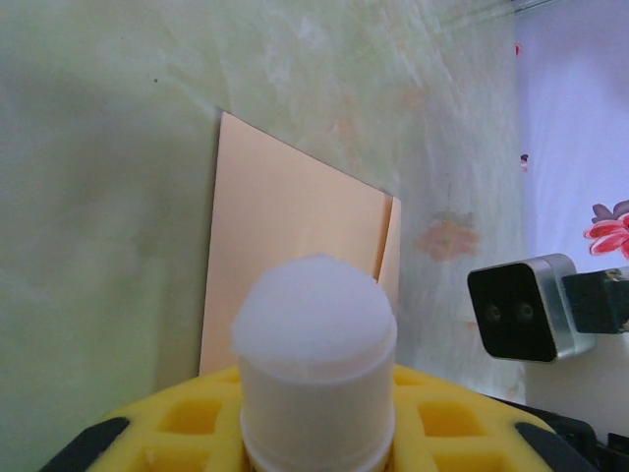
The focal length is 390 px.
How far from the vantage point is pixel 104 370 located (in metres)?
0.073

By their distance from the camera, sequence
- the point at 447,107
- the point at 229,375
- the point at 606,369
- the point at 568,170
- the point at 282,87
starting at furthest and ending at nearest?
the point at 568,170 > the point at 447,107 > the point at 606,369 > the point at 282,87 > the point at 229,375

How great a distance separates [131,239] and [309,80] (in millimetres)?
84

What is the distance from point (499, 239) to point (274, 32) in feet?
1.174

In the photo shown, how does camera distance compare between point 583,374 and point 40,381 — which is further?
point 583,374

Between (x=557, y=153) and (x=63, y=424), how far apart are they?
66.5cm

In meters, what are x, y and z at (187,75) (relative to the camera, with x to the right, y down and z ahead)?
(-0.030, -0.038, 0.091)

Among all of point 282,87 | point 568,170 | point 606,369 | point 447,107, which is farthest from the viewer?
point 568,170

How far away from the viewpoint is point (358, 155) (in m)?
0.158

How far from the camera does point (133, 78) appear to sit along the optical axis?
80 millimetres

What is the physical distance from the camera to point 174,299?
0.282 feet

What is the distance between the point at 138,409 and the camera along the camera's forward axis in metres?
0.068

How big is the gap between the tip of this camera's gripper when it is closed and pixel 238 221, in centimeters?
4.0

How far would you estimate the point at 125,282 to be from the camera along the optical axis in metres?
0.077

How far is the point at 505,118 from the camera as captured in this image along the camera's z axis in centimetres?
46.0

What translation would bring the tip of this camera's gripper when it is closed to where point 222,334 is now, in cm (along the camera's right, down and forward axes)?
(-2.4, -0.5, 0.1)

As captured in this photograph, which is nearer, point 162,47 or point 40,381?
point 40,381

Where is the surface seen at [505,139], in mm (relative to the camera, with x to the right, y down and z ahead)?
(227, -114, 455)

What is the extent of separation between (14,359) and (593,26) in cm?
72.7

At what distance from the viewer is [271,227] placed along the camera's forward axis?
113mm

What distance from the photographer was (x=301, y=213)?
0.125 meters

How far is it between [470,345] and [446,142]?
0.499 ft

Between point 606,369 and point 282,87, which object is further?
point 606,369

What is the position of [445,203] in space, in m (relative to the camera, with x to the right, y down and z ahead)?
(0.086, -0.021, 0.252)

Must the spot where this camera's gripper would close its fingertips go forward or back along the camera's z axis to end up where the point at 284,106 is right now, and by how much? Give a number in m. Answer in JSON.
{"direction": "forward", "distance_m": 0.025}

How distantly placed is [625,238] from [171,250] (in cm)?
63.6

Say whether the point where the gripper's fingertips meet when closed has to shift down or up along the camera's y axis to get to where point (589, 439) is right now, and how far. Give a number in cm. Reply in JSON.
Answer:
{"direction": "down", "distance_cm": 4.1}
